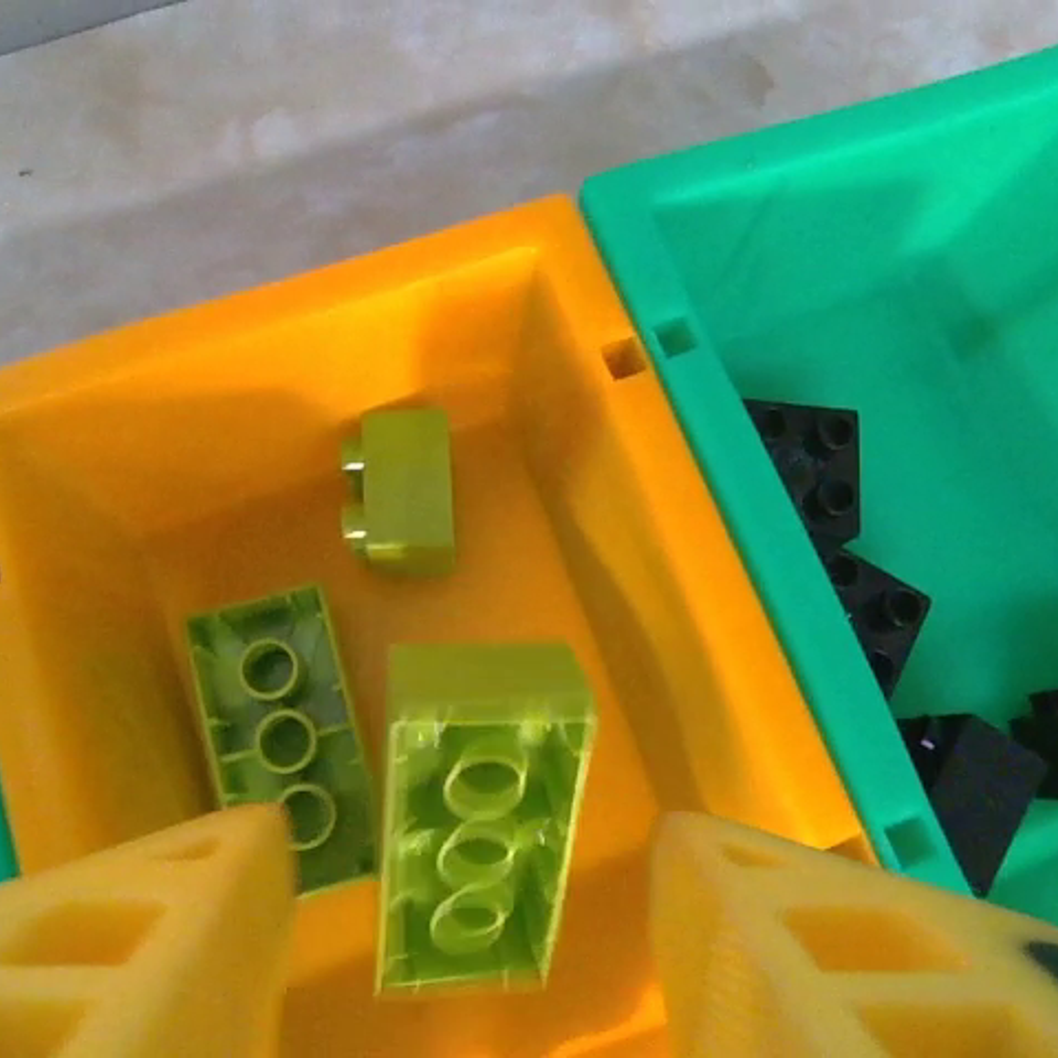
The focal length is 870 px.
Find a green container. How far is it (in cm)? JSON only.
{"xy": [1010, 287], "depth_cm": 20.9}
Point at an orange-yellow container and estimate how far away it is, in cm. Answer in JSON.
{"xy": [60, 444], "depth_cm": 15.8}
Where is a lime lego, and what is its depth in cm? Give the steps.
Location: (479, 849)
Opposite edges: (384, 813), (576, 825)
Apparent size = √((576 − 384)² + (825 − 813)²) = 192 px
True size ≈ 2.8 cm
Depth = focal length × true size / apparent size = 870 × 2.8 / 192 = 12.7 cm
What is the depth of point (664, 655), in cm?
16.6
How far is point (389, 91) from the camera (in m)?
0.254
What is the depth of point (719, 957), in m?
0.073
